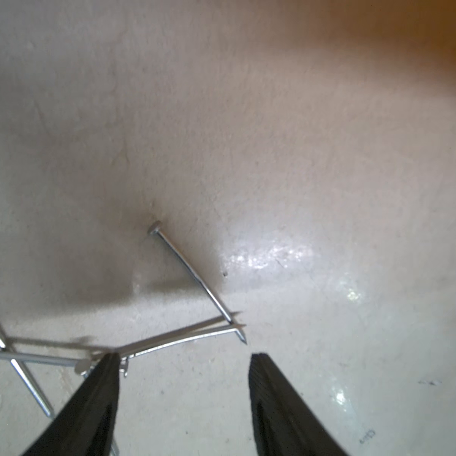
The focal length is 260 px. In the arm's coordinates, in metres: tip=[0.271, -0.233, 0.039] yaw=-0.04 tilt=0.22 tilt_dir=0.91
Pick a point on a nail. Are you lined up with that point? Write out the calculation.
Nail: at (155, 230)
Where the gripper would land: (183, 319)
Gap right in the picture ≈ -0.011 m
Gap up in the picture ≈ 0.043 m
Picture right, in the arm's axes = (cos(yaw), sin(yaw)) = (cos(-0.04), sin(-0.04)) = (0.999, -0.040)
Picture up, in the arm's axes = (-sin(yaw), cos(yaw)) = (0.040, 0.999)
Move = gap right × picture right + gap up × picture up = -0.011 × (0.999, -0.040) + 0.043 × (0.040, 0.999) = (-0.009, 0.043) m
Target = tip + move = (0.271, -0.233) + (-0.009, 0.043) = (0.262, -0.190) m
Distance to move = √((-0.009)² + 0.043²) = 0.044 m
Lined up (within 0.02 m)? 0.044 ≥ 0.02, so no
